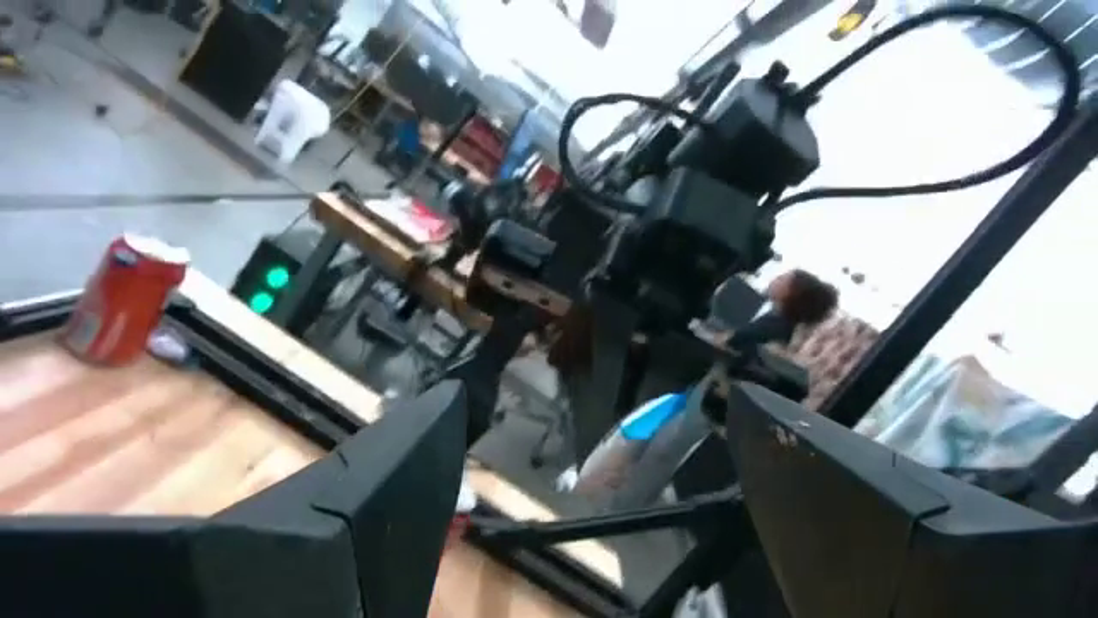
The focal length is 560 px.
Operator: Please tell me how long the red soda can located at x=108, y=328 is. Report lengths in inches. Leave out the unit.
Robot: 5
